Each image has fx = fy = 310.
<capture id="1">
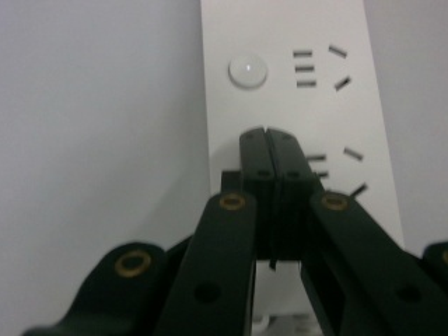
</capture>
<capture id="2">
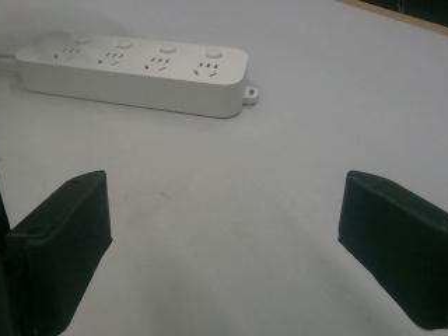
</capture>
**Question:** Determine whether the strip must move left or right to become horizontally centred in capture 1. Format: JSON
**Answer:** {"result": "left"}

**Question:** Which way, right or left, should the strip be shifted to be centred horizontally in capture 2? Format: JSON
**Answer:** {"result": "right"}

